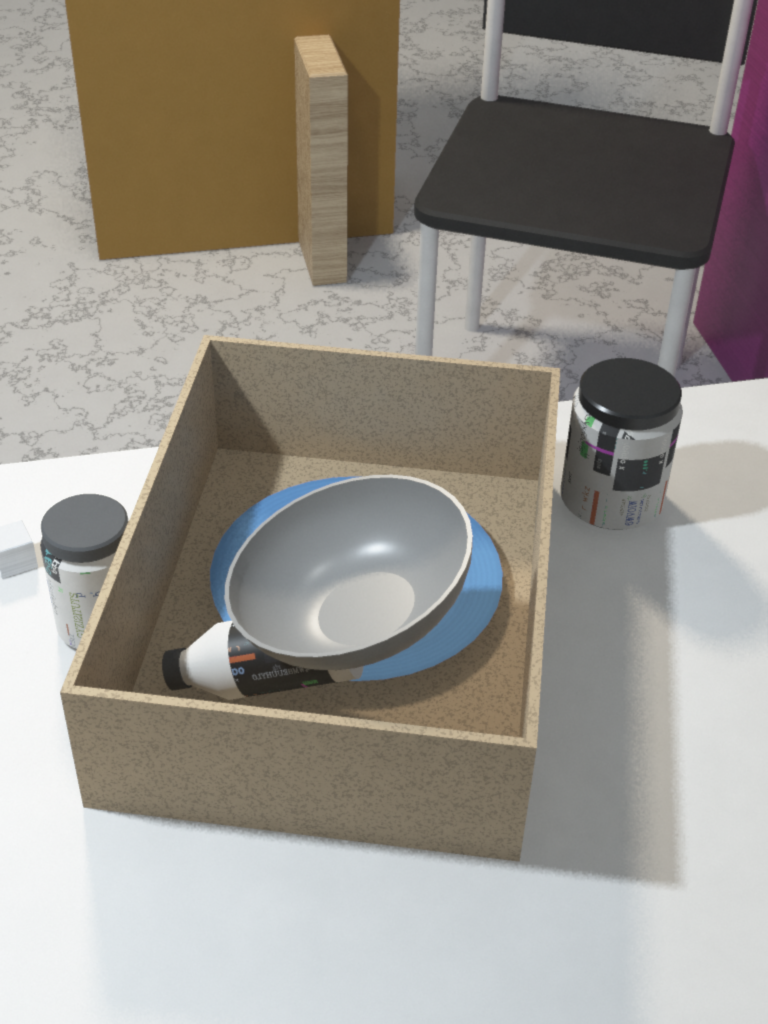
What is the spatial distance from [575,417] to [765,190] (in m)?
1.326

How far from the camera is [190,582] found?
3.651ft

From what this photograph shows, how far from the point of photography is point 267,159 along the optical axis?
2.695 metres

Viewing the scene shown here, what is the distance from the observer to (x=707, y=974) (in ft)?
2.845

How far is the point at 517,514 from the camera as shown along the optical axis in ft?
3.881

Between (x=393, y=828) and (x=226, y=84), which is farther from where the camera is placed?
(x=226, y=84)

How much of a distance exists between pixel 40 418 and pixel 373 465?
1.299 metres

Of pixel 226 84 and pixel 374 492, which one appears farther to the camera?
pixel 226 84

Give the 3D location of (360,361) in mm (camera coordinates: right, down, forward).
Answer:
(-20, -126, 1157)

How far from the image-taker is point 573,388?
2.481 metres

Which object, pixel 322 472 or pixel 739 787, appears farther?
pixel 322 472

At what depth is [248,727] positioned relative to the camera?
870 mm

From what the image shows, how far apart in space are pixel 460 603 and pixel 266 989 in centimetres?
34.9

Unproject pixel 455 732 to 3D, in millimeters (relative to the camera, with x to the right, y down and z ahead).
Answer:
(44, 136, 854)

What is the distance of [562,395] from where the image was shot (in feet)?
8.086

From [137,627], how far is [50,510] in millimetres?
107

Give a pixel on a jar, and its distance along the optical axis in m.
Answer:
(621, 443), 1.107 m

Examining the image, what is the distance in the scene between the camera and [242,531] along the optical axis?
44.89 inches
